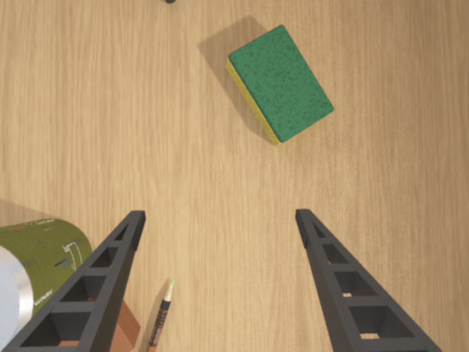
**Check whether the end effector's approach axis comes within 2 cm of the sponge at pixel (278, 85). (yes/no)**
No.

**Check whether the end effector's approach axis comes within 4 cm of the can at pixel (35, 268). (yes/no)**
No.

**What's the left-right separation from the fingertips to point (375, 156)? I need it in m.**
Roughly 0.14 m right.

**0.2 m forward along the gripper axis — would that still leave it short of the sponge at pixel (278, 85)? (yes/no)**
No.

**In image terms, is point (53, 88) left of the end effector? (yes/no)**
Yes.

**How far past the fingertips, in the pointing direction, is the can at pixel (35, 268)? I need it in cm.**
It's 2 cm.

